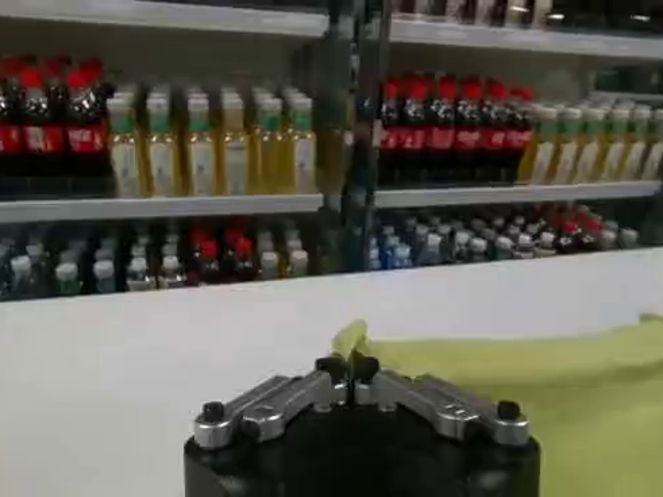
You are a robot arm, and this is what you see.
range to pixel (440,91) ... 41.3 inches
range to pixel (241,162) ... 37.2 inches
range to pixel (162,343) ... 14.6 inches
